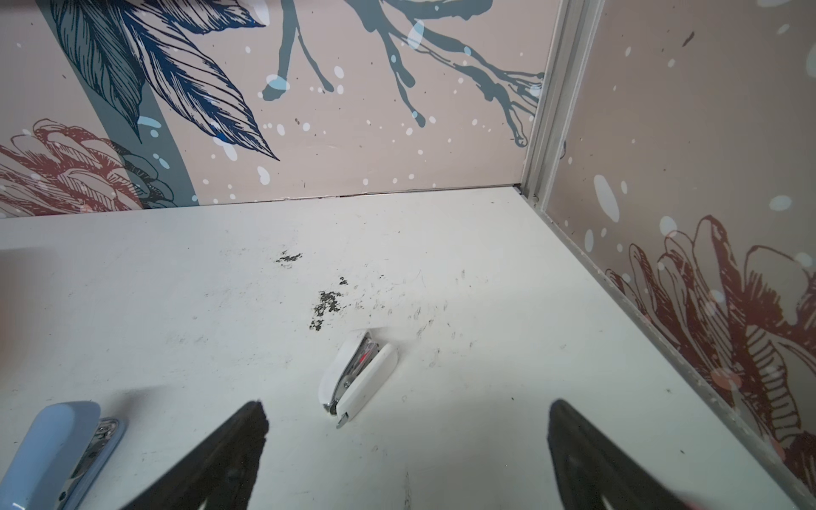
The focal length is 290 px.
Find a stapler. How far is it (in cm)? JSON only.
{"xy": [364, 364], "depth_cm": 20.7}
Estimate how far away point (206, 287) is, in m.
0.299
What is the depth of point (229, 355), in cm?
23.7
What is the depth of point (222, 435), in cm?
7.6
